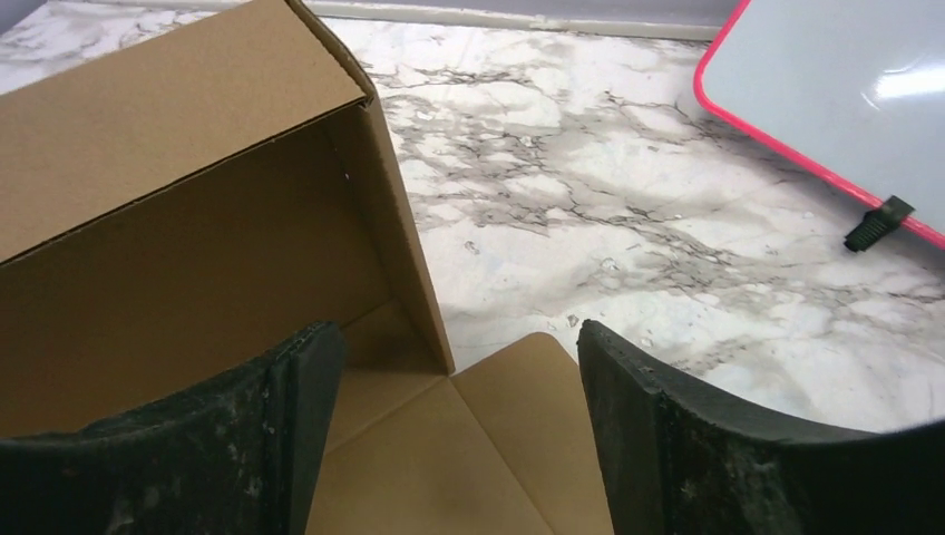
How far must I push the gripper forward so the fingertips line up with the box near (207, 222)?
48 millimeters

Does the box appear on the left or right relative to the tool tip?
Left

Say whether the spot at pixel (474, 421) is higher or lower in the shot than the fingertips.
Lower

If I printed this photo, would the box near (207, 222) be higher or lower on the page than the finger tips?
Higher

